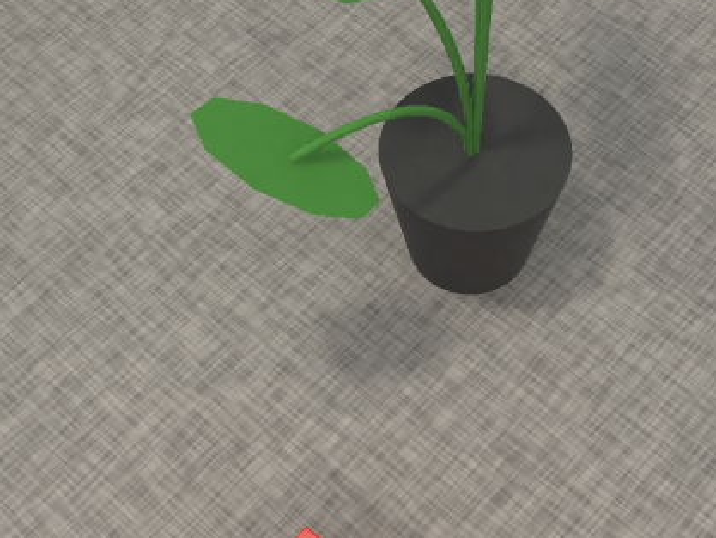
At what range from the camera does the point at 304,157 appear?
472mm

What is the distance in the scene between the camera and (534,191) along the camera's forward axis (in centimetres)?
54.3

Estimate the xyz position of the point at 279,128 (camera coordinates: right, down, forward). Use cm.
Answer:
(-2.9, -5.2, 47.2)

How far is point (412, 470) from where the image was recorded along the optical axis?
0.562m

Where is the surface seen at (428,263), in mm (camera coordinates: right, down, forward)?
(33, -2, 587)

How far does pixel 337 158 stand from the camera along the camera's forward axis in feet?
1.592

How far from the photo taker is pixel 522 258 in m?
0.588

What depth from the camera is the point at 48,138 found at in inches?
26.11

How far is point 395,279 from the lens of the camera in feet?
2.008

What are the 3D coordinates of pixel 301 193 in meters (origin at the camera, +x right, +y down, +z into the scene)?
(-0.021, -0.028, 0.469)

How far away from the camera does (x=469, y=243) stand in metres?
0.547

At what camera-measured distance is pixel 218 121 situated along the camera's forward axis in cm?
45.5
